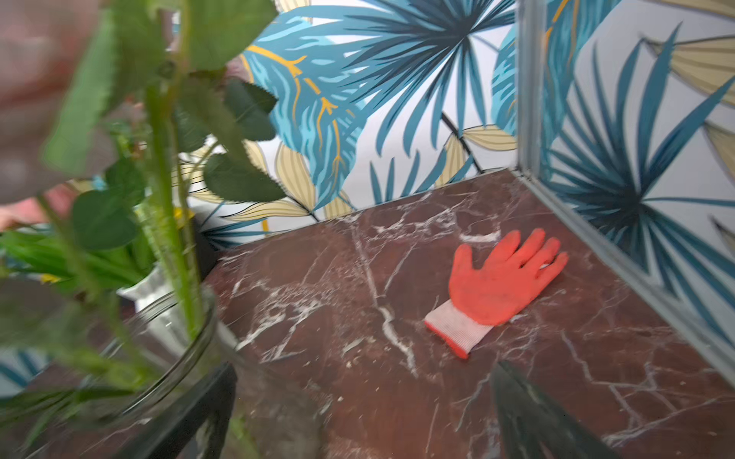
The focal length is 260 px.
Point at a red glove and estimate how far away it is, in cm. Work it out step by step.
Position in the image: (491, 292)
Opposite edges: (433, 331), (542, 230)
Size in pixels = √((542 − 433)² + (331 − 230)²) = 149 px
Real size ≈ 22.1 cm
Depth = focal length × real size ÷ size in pixels = 260 × 22.1 ÷ 149 = 38.6 cm
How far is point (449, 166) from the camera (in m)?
0.633
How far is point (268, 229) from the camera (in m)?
0.743
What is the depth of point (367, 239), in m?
0.561
